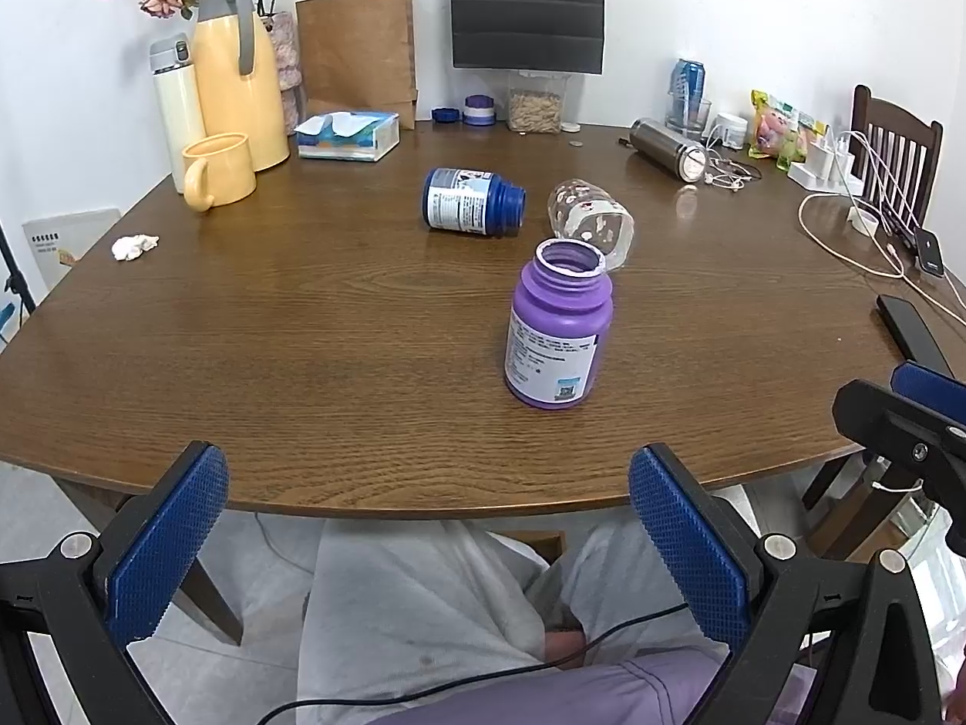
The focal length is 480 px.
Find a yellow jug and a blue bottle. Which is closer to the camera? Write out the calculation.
Yellow jug: pixel (237, 83), depth ≈ 57.5 cm
Blue bottle: pixel (472, 203), depth ≈ 44.8 cm
Compare the depths: 44.8 < 57.5
Answer: blue bottle
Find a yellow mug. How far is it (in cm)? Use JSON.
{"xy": [216, 173], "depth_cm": 54.8}
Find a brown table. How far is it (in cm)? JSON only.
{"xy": [291, 342], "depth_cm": 35.8}
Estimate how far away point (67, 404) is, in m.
0.298
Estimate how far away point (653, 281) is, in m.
0.416
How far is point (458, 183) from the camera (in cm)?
45.1
